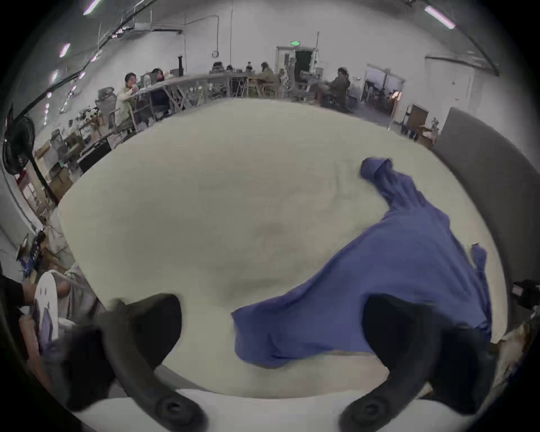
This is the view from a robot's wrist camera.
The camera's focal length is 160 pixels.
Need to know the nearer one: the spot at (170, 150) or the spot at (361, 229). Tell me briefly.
Pretty sure it's the spot at (361, 229).
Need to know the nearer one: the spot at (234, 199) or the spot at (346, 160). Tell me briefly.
Pretty sure it's the spot at (234, 199).
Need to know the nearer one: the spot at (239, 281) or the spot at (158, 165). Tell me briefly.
Pretty sure it's the spot at (239, 281).
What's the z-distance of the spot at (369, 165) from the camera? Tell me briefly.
It's 34.8 cm away.
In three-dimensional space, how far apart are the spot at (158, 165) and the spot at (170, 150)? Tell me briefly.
I'd say 9.3 cm.
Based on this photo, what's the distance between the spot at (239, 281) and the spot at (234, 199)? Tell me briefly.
14.8 cm or so.
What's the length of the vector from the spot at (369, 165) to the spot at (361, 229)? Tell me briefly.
Straight line: 20.6 cm.
